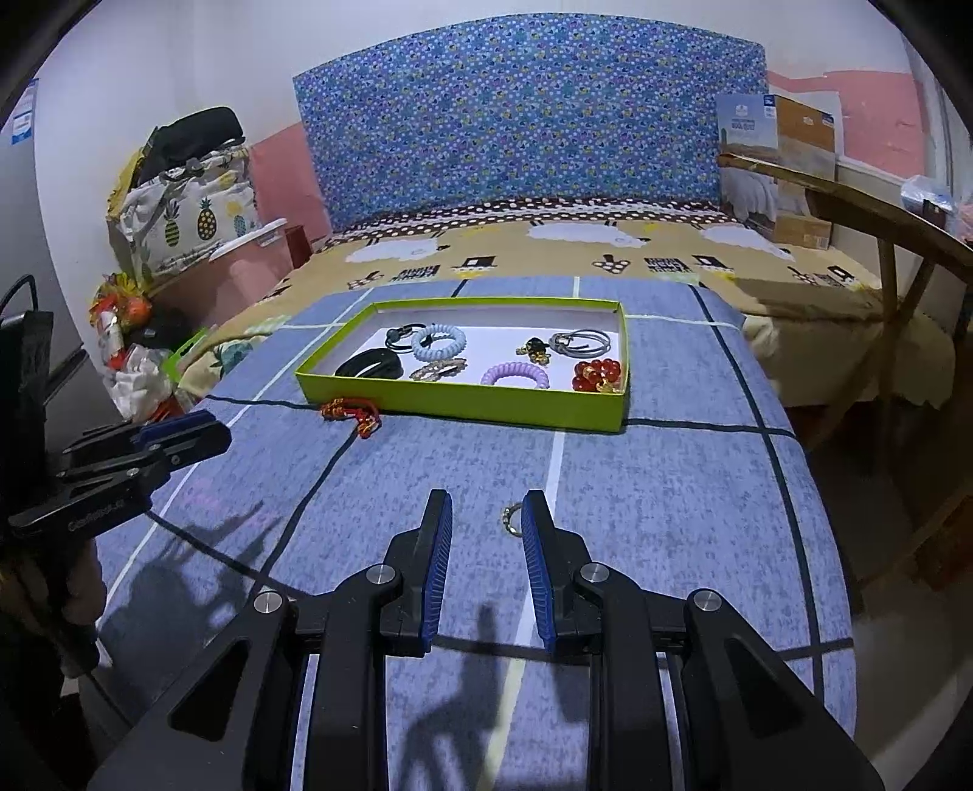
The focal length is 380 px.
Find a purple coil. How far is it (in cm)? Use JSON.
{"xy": [508, 369], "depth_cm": 31.0}
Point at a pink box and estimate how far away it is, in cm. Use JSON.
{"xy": [241, 270], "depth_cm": 93.7}
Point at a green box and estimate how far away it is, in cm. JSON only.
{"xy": [552, 407], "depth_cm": 24.7}
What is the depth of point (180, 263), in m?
0.81
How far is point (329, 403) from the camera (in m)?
0.31
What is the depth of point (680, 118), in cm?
95.1
